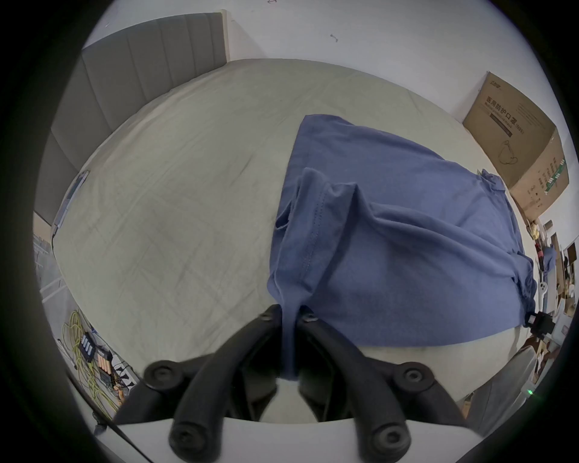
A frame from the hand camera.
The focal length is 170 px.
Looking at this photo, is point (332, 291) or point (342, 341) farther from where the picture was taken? point (332, 291)
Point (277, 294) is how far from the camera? 4.6 in
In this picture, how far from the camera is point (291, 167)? 7.0 in
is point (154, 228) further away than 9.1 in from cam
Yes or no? no
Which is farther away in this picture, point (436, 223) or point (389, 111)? point (389, 111)
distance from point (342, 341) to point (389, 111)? 18.4 in
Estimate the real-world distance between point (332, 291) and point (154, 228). 7.1 in
